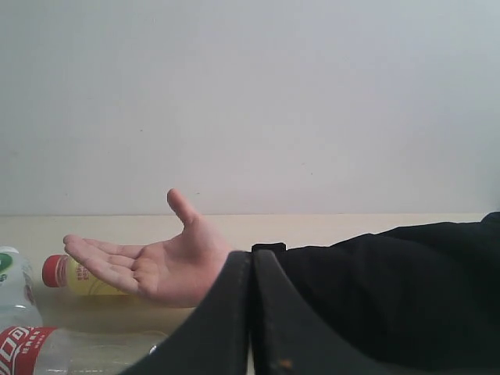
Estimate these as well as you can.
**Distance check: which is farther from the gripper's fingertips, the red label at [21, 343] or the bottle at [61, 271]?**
The bottle

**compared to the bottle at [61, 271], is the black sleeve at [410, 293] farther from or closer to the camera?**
Closer

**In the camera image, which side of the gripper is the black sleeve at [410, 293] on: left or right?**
Right

